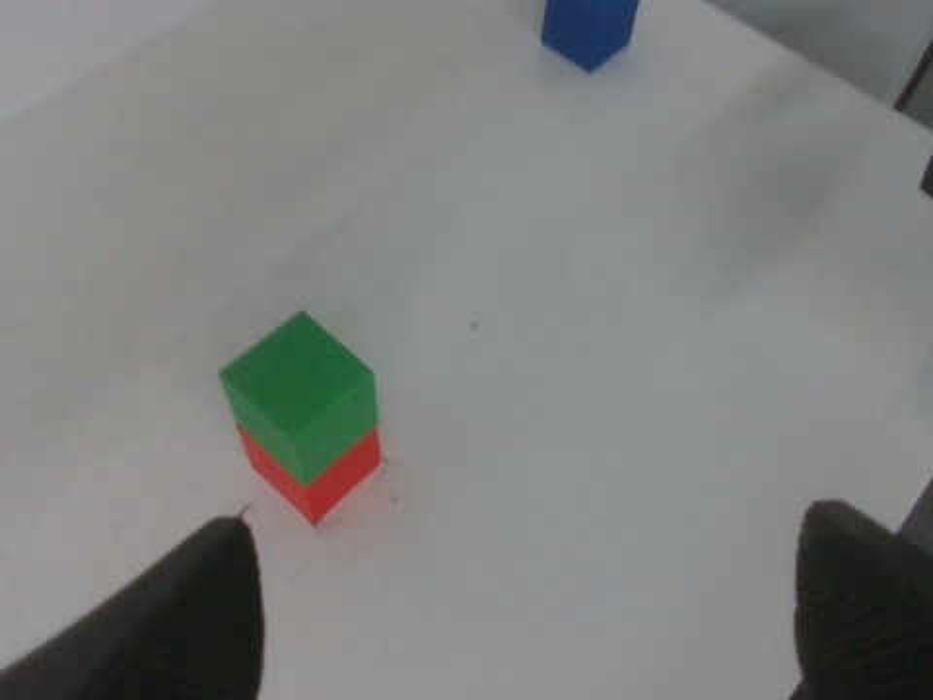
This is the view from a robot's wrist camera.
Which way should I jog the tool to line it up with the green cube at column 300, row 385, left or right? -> Left
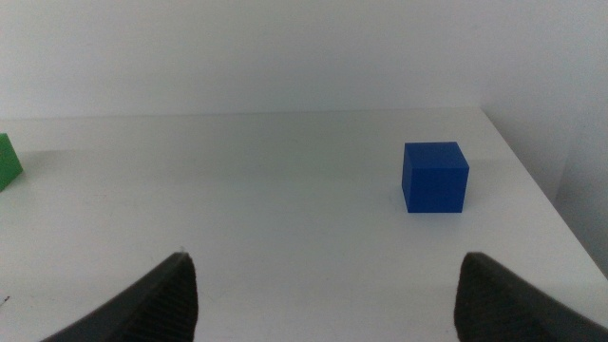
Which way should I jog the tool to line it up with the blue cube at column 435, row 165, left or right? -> Right
